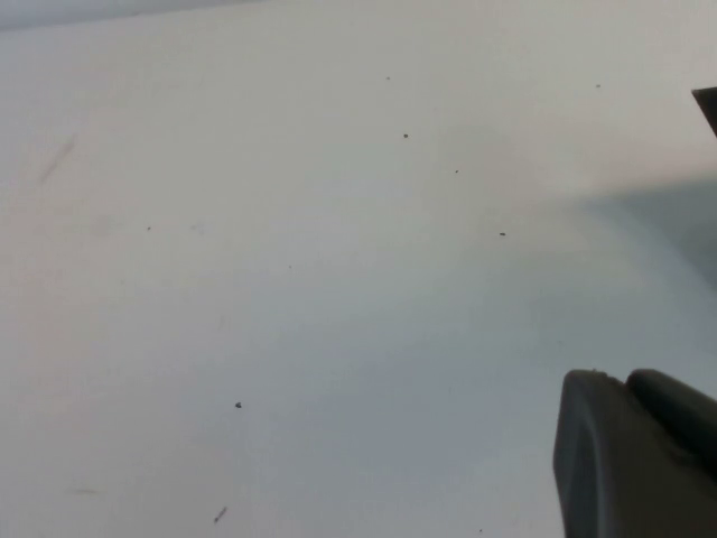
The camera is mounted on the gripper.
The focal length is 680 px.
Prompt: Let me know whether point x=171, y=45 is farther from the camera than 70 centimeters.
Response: no

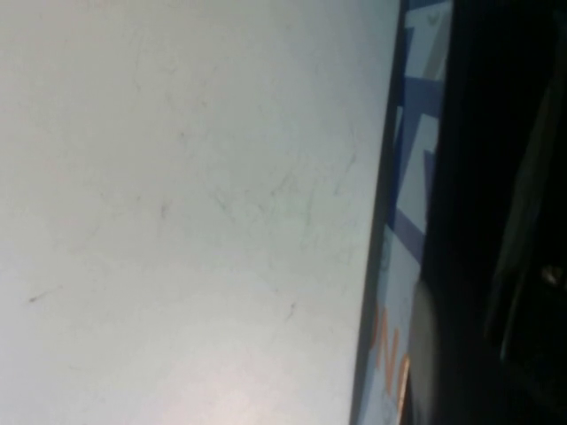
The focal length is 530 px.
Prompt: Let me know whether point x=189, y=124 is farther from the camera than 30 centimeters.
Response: no

